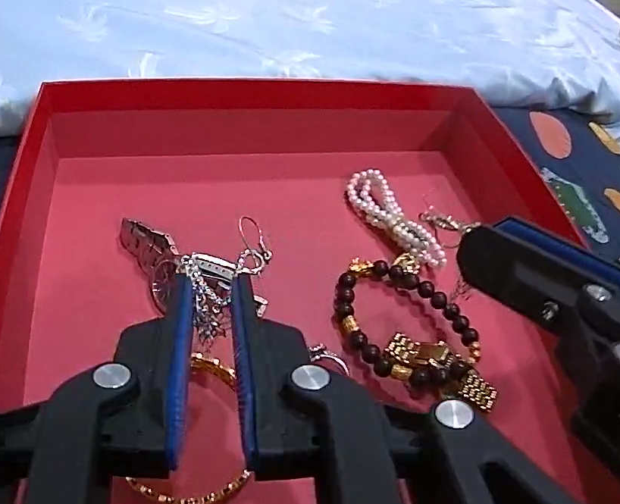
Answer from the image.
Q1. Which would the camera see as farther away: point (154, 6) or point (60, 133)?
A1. Point (154, 6)

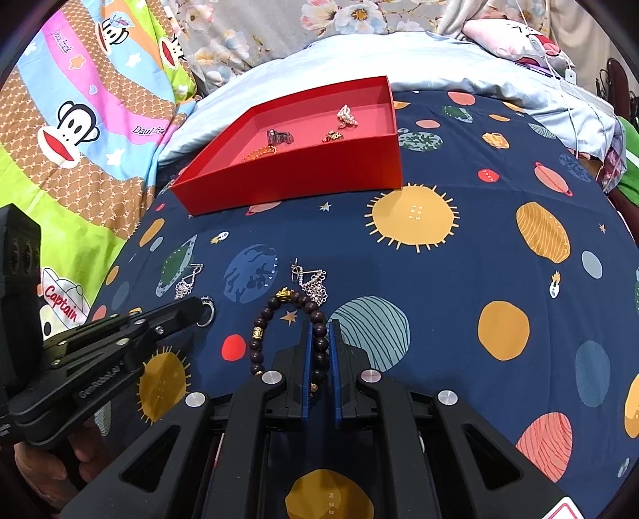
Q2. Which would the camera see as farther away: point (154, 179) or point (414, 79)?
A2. Point (154, 179)

